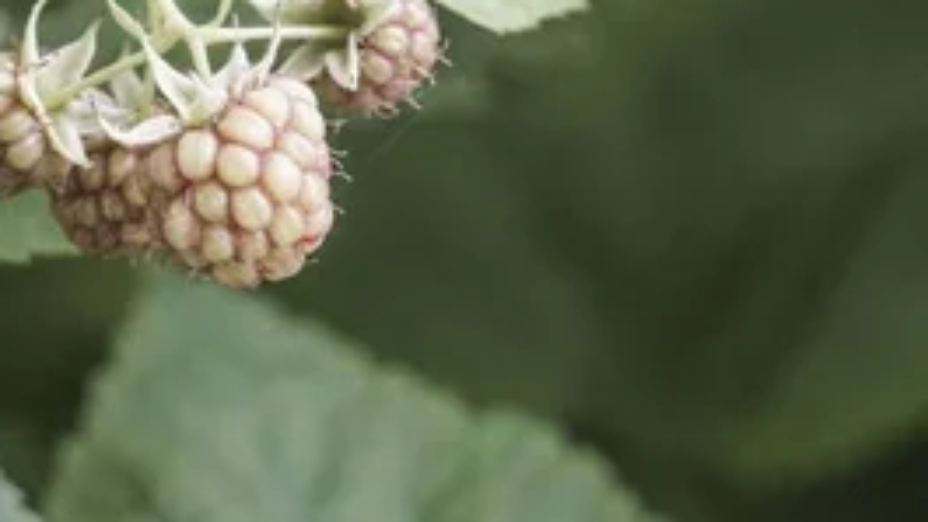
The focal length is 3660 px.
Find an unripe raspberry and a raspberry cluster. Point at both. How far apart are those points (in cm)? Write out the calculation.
Unripe raspberry: pixel (246, 183), depth ≈ 27.8 cm
Raspberry cluster: pixel (141, 110), depth ≈ 29.1 cm
Gap across the image ≈ 0.9 cm
Depth gap = 29.1 - 27.8 = 1.3 cm
Total distance = √(gap across the image² + depth gap²) = √(0.9² + 1.3²) = 1.6 cm
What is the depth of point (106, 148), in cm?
29.0
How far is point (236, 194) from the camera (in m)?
0.278
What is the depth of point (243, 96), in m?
0.284
